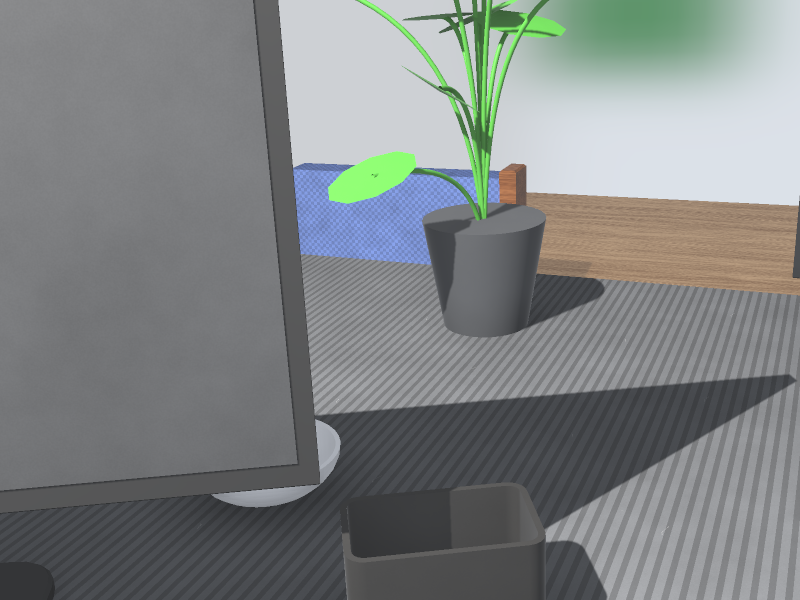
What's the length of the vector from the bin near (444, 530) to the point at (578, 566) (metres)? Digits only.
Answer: 0.077
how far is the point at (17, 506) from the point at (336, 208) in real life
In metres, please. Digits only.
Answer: 2.367
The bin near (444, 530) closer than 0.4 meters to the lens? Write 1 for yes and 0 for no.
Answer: 0
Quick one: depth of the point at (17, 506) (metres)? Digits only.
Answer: 0.416
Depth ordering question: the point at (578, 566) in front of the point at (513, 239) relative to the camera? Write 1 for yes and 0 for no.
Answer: 1
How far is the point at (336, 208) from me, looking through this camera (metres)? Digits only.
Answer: 2.757
